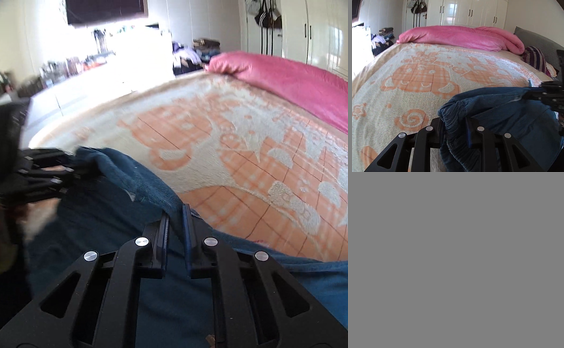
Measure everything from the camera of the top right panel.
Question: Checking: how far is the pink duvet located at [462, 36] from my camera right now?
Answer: 70 centimetres.

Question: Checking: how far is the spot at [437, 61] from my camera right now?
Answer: 39 centimetres.

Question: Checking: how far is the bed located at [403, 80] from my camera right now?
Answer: 25 centimetres.

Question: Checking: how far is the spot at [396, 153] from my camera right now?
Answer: 4 centimetres.

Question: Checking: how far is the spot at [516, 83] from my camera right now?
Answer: 36 centimetres.

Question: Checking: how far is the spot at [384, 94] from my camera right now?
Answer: 19 centimetres.

